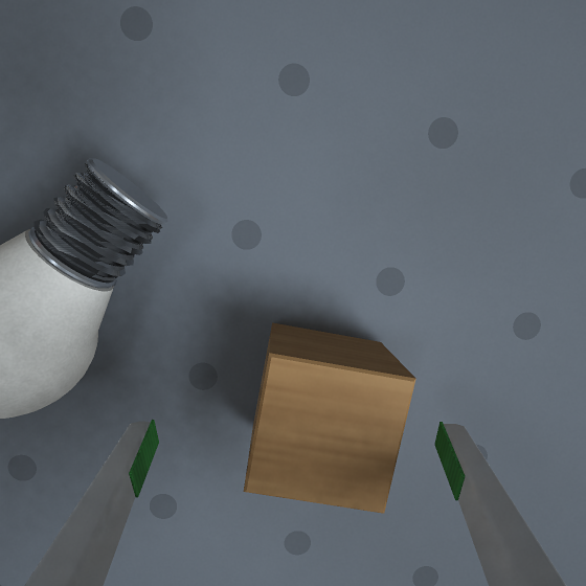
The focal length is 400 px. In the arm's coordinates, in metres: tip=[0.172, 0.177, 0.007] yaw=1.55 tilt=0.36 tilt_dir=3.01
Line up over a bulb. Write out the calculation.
Bulb: at (66, 284)
Going straight down, the gripper lands at: (293, 396)
Error right in the image ~ -0.059 m
Error up in the image ~ 0.044 m
Image right, in the arm's axes = (cos(yaw), sin(yaw)) = (cos(1.55), sin(1.55)) = (0.021, 1.000)
Image up, in the arm's axes = (-sin(yaw), cos(yaw)) = (-1.000, 0.021)
Move = error right * image right + error up * image up = -0.059 * (0.021, 1.000) + 0.044 * (-1.000, 0.021) = (-0.045, -0.058) m
Target = tip + move = (0.172, 0.177) + (-0.045, -0.058) = (0.127, 0.119) m
Length of the move = sqrt((-0.045)**2 + (-0.058)**2) = 0.073 m
Already lined up (within 0.02 m)? 0.073 >= 0.02, so no
